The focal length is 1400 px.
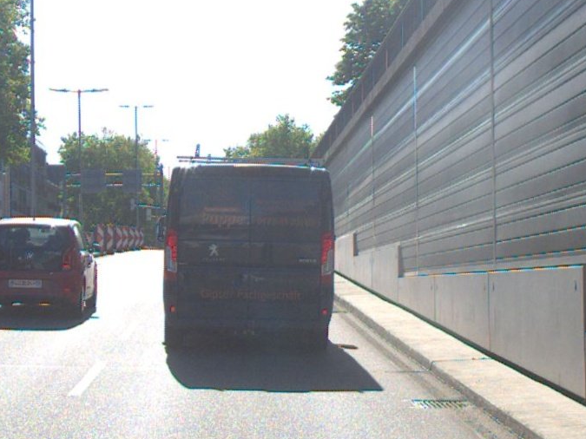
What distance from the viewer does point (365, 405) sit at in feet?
39.4

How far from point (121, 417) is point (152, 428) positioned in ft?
1.68

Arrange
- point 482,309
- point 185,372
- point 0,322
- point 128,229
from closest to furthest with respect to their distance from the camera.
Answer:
point 185,372 → point 482,309 → point 0,322 → point 128,229

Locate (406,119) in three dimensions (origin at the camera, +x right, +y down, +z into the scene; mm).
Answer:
(1793, -1516, 22214)

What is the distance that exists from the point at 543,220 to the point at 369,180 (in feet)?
50.6

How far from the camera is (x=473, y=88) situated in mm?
16355

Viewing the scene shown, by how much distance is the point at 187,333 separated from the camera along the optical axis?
55.0ft

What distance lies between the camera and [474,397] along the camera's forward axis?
1254 centimetres

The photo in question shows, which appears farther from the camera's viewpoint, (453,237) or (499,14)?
(453,237)

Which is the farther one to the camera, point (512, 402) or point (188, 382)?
point (188, 382)

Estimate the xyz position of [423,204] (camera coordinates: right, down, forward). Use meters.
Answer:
(1.90, -0.21, 20.47)

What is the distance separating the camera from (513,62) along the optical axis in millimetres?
14139

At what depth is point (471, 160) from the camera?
16448mm

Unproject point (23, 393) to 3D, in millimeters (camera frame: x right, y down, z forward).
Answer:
(-2405, 1476, 12430)

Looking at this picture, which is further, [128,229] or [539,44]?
[128,229]

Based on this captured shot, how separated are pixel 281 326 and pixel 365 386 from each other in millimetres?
2674

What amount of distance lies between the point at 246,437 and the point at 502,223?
17.8 feet

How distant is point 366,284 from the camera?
1108 inches

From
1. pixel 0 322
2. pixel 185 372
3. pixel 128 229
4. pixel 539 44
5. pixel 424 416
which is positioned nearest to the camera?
pixel 424 416

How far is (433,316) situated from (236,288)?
414cm

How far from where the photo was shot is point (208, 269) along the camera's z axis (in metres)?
16.0

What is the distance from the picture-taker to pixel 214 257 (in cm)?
1602

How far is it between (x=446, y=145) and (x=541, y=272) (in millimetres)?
5905
